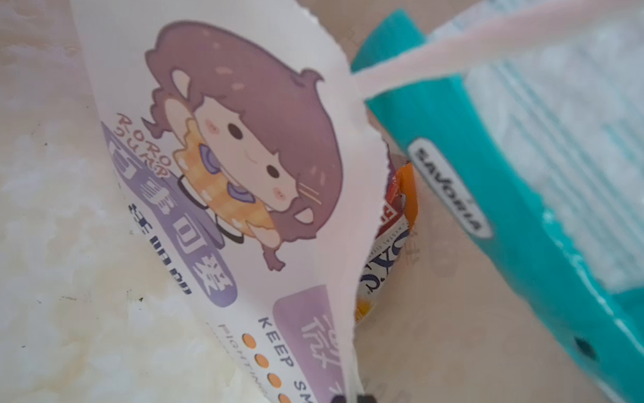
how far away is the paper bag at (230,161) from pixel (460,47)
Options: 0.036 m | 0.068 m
0.068 m
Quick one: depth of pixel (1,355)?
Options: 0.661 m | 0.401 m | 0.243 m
0.243 m
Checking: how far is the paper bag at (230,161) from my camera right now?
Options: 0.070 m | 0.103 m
0.103 m
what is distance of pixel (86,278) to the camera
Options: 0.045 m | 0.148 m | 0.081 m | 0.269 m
0.269 m
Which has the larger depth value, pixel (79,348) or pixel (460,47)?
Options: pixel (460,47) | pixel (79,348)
pixel (79,348)
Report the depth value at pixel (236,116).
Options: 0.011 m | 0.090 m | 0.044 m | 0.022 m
0.090 m
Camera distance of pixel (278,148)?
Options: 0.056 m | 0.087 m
0.087 m
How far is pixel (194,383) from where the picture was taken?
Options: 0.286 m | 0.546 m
0.286 m
